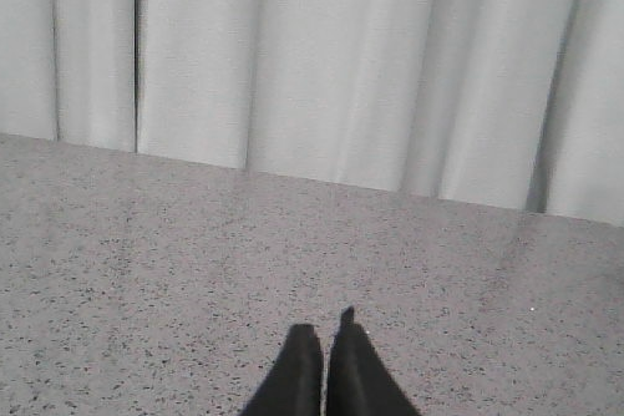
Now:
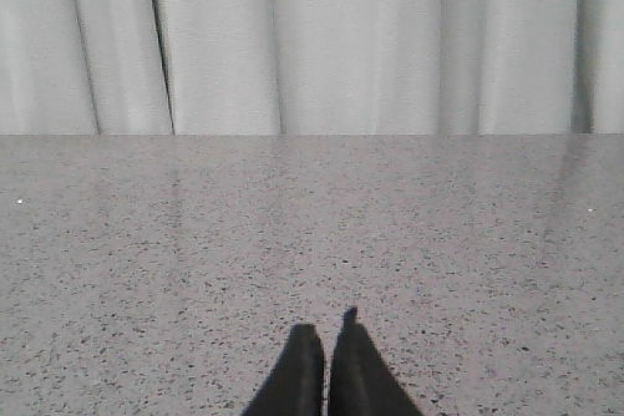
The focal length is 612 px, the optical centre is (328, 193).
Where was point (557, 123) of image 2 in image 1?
[513, 200]
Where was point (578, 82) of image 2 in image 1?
[539, 162]
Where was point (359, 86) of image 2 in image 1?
[330, 133]
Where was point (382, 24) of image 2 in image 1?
[362, 80]
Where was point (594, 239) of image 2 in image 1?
[531, 344]
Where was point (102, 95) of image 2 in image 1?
[67, 101]
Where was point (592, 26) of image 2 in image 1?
[560, 112]
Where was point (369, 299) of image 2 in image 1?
hidden
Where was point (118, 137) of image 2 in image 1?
[78, 147]
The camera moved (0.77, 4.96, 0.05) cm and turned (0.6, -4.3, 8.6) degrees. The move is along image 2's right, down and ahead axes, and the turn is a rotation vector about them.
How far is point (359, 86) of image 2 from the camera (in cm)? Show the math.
In image 1: (330, 133)
Lens distortion: small
With the camera's turn undone = (330, 133) rotated by (-0.6, 4.3, -8.6) degrees = (367, 136)
Disparity in y = 136 - 86 = 50 px
Pixels from centre = 136 - 193 = -57 px
Depth = (focal length * move down - pixels from centre * move ahead) / disparity = (612 * 4.96 - (-57) * 0.05) / 50 = (3035.52 - (-2.85)) / 50 = 3038.37 / 50 = 60.8 cm
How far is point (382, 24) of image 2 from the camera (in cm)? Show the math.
In image 1: (362, 80)
Lens distortion: small
With the camera's turn undone = (362, 80) rotated by (-0.6, 4.3, -8.6) degrees = (391, 79)
Disparity in y = 79 - 24 = 55 px
Pixels from centre = 79 - 193 = -114 px
Depth = (focal length * move down - pixels from centre * move ahead) / disparity = (612 * 4.96 - (-114) * 0.05) / 55 = (3035.52 - (-5.7)) / 55 = 3041.22 / 55 = 55.3 cm
